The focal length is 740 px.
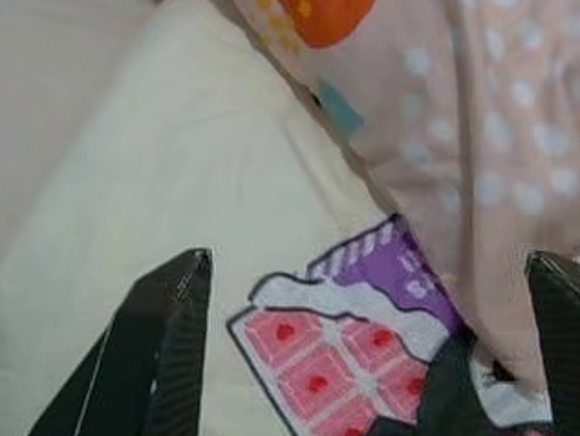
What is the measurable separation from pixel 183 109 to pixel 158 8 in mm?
137

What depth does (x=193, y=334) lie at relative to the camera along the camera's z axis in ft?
0.33

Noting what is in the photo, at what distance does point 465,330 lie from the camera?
1.187 ft

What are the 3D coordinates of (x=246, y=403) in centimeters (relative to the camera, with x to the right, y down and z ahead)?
(-2.0, 8.7, 35.0)

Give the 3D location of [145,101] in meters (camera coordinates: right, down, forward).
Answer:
(-0.080, -0.065, 0.415)

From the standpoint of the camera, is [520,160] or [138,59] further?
[138,59]

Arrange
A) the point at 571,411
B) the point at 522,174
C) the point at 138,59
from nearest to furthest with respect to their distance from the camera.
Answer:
the point at 571,411 → the point at 522,174 → the point at 138,59

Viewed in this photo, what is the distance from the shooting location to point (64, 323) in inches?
14.41

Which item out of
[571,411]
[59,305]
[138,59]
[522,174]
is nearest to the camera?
[571,411]

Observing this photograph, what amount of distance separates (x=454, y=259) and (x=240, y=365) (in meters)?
0.11

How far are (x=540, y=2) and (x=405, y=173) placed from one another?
10.2cm

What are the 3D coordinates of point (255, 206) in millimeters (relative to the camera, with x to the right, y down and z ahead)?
(-17, -6, 384)

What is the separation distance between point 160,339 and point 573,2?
31.8 cm

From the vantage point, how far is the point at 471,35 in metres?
0.33

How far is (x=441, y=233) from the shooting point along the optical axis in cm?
35.0

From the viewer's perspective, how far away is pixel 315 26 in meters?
0.38

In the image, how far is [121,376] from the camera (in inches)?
3.22

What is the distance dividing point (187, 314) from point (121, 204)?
296 millimetres

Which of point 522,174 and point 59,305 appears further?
point 59,305

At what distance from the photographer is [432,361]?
35.3 cm

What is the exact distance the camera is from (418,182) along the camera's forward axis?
0.35 m

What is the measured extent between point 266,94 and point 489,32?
5.45 inches

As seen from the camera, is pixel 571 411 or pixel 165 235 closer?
pixel 571 411
